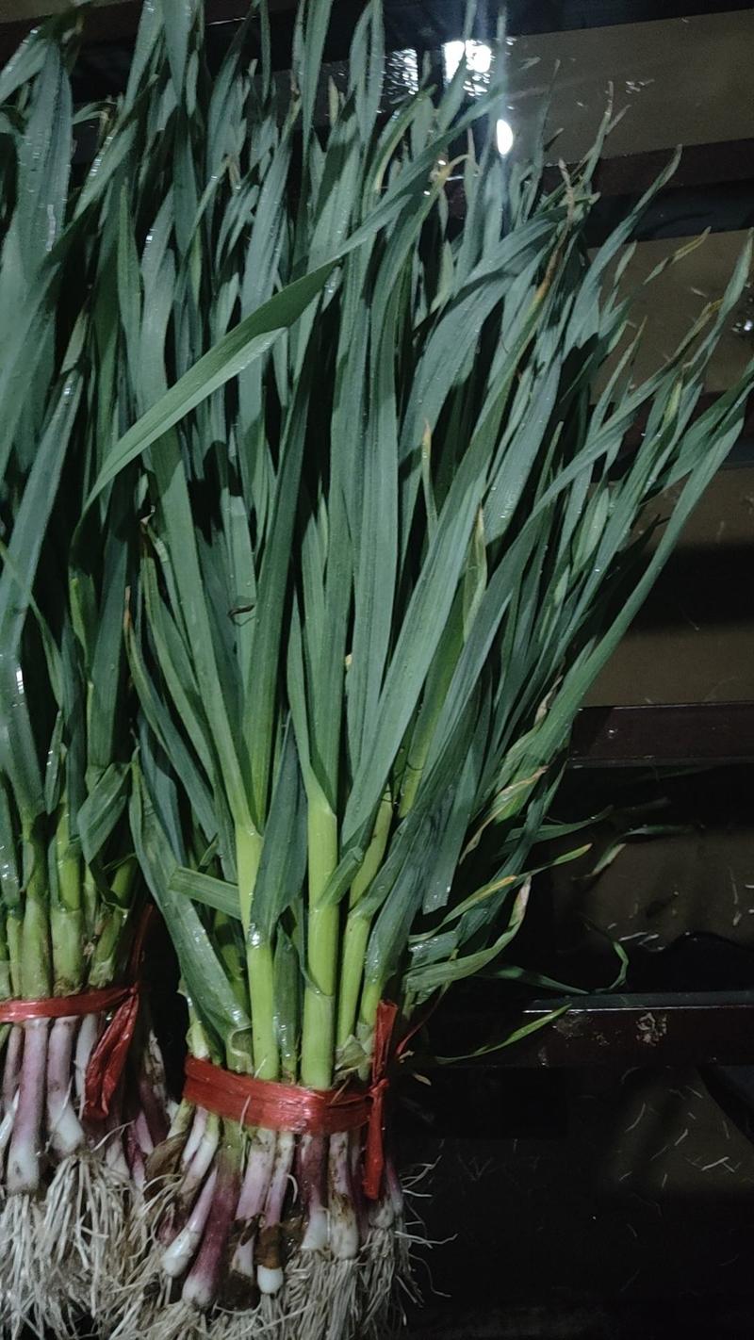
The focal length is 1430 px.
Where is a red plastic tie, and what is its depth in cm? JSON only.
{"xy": [307, 1101], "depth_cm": 63.9}
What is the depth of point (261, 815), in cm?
66.0
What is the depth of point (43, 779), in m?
0.70
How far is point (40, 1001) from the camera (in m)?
0.69
